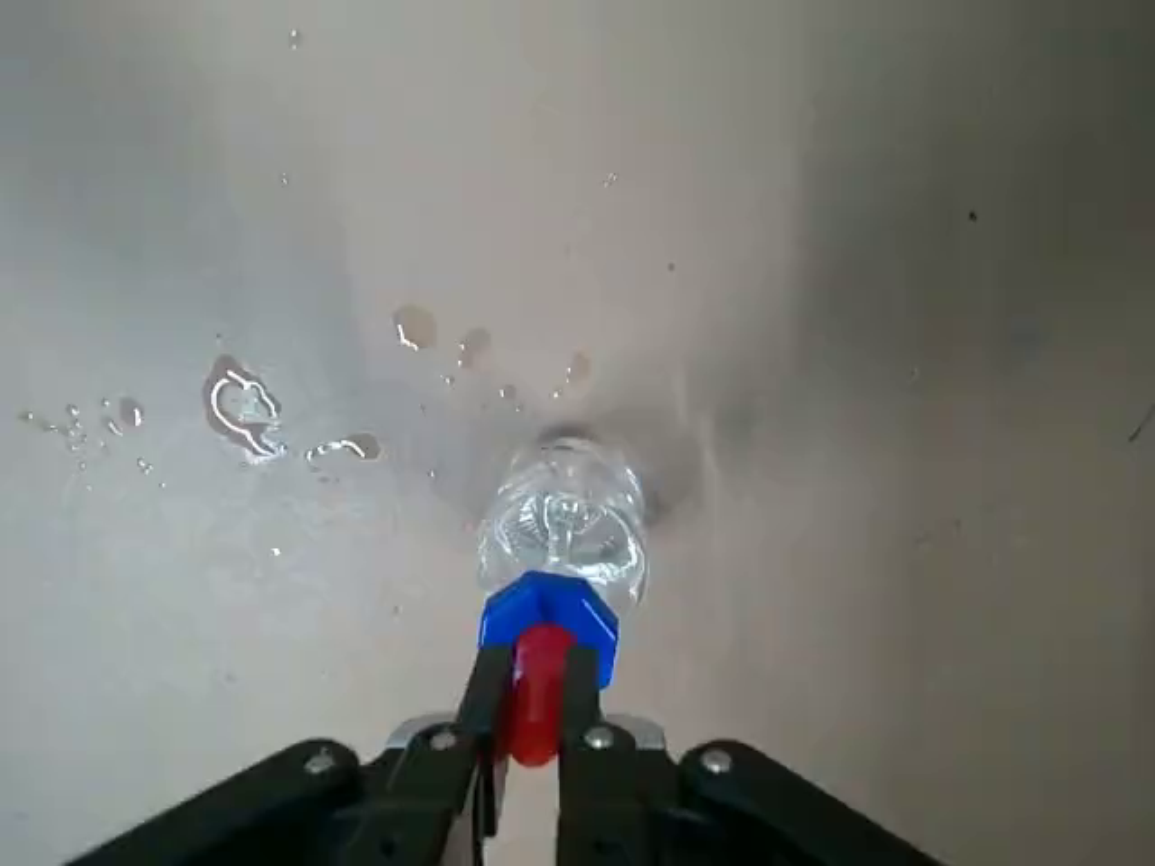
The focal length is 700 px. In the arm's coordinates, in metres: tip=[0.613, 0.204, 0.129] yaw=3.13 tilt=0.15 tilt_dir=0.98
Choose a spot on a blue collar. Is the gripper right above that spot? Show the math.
Blue collar: pixel (545, 619)
Where the gripper would land: (541, 680)
Error right in the image ≈ -0.001 m
Error up in the image ≈ 0.006 m
Image right, in the arm's axes = (cos(yaw), sin(yaw)) = (cos(3.13), sin(3.13)) = (-1.000, 0.012)
Image up, in the arm's axes = (-sin(yaw), cos(yaw)) = (-0.012, -1.000)
Move = error right * image right + error up * image up = -0.001 * (-1.000, 0.012) + 0.006 * (-0.012, -1.000) = (0.001, -0.006) m
Target = tip + move = (0.613, 0.204) + (0.001, -0.006) = (0.614, 0.198) m
Length of the move = sqrt(0.001^2 + (-0.006)^2) = 0.006 m
Lined up (within 0.02 m)? 0.006 < 0.02, so yes
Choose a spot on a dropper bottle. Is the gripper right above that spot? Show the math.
Dropper bottle: pixel (563, 524)
Where the gripper would land: (541, 680)
Error right in the image ≈ -0.001 m
Error up in the image ≈ 0.012 m
Image right, in the arm's axes = (cos(yaw), sin(yaw)) = (cos(3.13), sin(3.13)) = (-1.000, 0.012)
Image up, in the arm's axes = (-sin(yaw), cos(yaw)) = (-0.012, -1.000)
Move = error right * image right + error up * image up = -0.001 * (-1.000, 0.012) + 0.012 * (-0.012, -1.000) = (0.001, -0.012) m
Target = tip + move = (0.613, 0.204) + (0.001, -0.012) = (0.614, 0.192) m
Length of the move = sqrt(0.001^2 + (-0.012)^2) = 0.012 m
Lined up (within 0.02 m)? 0.012 < 0.02, so yes
